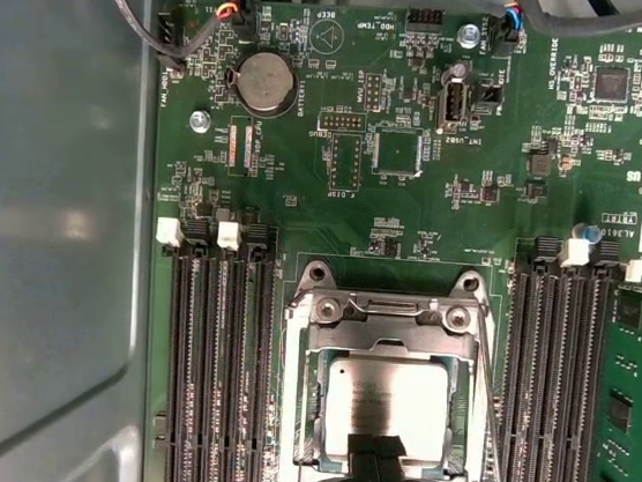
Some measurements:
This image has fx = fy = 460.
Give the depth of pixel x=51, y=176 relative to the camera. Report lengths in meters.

0.120 m

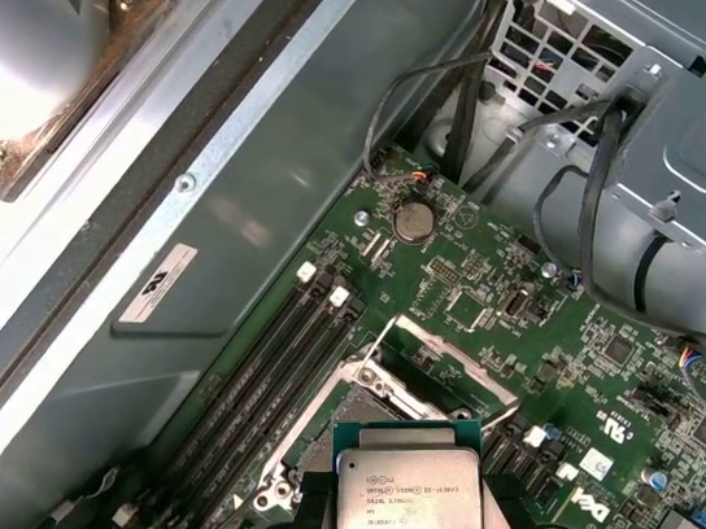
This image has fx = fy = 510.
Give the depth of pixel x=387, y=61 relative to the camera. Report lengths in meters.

0.212 m

